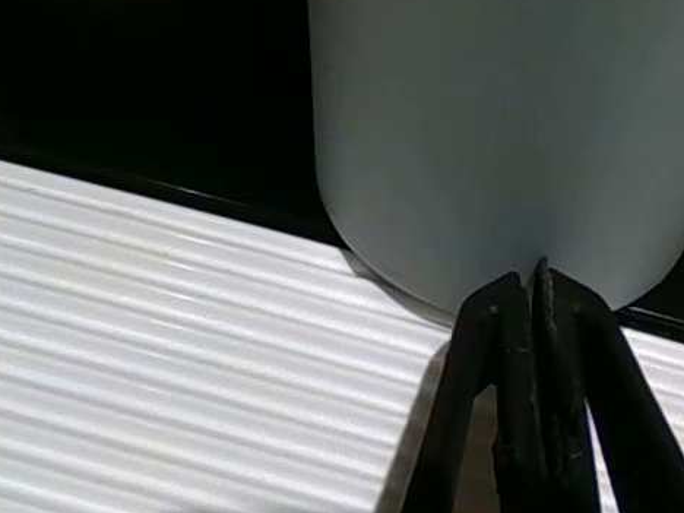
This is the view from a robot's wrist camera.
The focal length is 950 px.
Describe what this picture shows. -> Black gripper fingers are in front of a smooth, grey, rounded object, with a white ridged surface below and a dark area behind.
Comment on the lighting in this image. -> High contrast, with bright and very dark areas.
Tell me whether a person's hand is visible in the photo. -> No, none is visible.
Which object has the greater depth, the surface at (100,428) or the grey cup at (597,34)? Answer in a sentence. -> The surface at (100,428) lies farther out.
